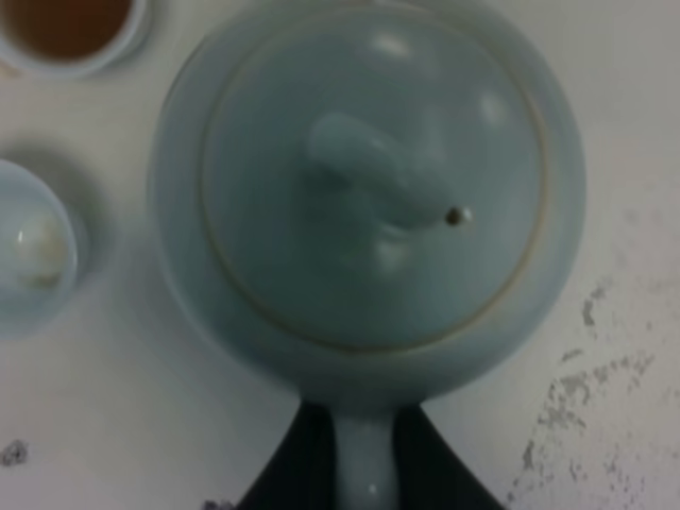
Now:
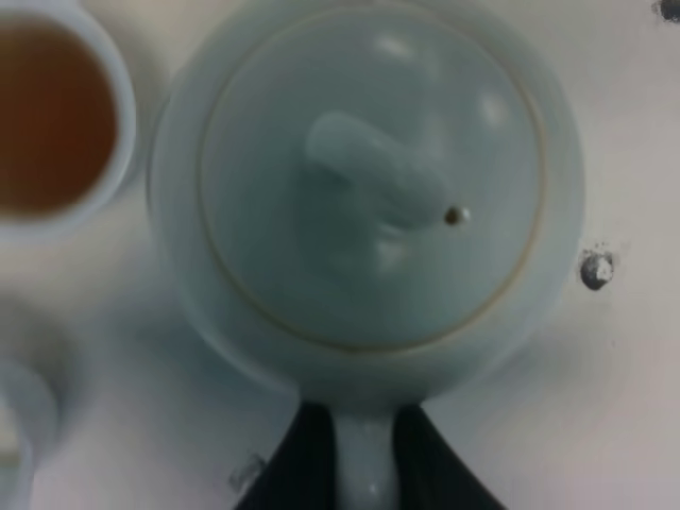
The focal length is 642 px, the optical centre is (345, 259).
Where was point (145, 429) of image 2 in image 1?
[157, 258]
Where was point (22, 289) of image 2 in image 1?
[54, 145]
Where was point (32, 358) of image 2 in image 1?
[64, 202]
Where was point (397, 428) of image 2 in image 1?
on the gripper
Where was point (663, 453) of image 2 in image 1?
[569, 261]
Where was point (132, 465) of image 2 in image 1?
[147, 288]
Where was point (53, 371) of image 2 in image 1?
[81, 212]
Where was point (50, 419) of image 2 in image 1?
[81, 245]
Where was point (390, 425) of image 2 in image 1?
on the gripper
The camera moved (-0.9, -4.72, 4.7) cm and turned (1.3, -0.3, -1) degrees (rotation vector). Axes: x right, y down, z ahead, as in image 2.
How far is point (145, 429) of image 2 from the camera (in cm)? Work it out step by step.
In image 1: (157, 258)
Lens distortion: small
Corrected for the turn = (157, 258) rotated by (-1.3, 0.3, 1) degrees = (161, 269)
Disparity in y = 269 − 429 = -160 px
Pixels from centre = 269 − 259 = 10 px
Depth = (focal length × move down − pixels from centre × move ahead) ÷ disparity = (642 × (-4.72) − 10 × 4.7) ÷ (-160) = (-3030.24 − 47) ÷ (-160) = -3077.24 ÷ (-160) = 19.2 cm
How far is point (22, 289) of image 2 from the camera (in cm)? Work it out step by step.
In image 1: (54, 145)
Lens distortion: small
Corrected for the turn = (54, 145) rotated by (-1.3, 0.3, 1) degrees = (61, 155)
Disparity in y = 155 − 289 = -134 px
Pixels from centre = 155 − 259 = -104 px
Depth = (focal length × move down − pixels from centre × move ahead) ÷ disparity = (642 × (-4.72) − (-104) × 4.7) ÷ (-134) = (-3030.24 − (-488.8)) ÷ (-134) = -2541.44 ÷ (-134) = 19.0 cm
